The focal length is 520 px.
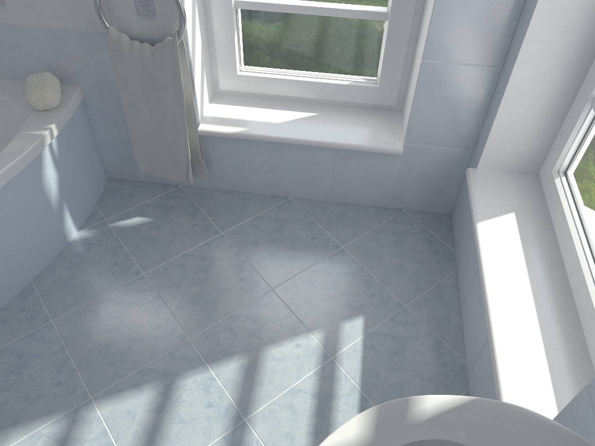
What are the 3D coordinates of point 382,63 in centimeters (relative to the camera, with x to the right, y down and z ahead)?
(31, -58, 187)

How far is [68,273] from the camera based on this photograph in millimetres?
1858

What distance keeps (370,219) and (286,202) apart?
1.16 ft

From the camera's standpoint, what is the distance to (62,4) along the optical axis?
1658 mm

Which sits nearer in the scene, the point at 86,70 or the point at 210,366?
the point at 210,366

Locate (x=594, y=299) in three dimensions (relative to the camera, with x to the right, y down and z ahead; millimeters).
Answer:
(744, 191, 1290)

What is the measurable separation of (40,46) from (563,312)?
1860 millimetres

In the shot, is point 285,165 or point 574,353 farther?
point 285,165

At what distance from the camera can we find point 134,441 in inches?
57.6

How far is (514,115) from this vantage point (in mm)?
1622

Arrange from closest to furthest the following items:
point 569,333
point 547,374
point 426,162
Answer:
point 547,374 < point 569,333 < point 426,162

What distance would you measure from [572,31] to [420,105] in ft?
1.63

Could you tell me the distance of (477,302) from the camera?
1.60m

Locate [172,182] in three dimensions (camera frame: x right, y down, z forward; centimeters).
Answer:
(-53, -17, 218)

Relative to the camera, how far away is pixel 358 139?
1890 mm

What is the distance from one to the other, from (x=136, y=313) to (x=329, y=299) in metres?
0.66

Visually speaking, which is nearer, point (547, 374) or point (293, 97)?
point (547, 374)

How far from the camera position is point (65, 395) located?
1.55 metres

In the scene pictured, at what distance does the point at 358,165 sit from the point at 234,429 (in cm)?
104

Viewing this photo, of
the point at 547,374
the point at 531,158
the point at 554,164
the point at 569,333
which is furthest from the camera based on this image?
the point at 531,158

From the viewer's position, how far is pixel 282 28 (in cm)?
183

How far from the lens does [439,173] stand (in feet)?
6.42

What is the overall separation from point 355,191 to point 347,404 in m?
0.86
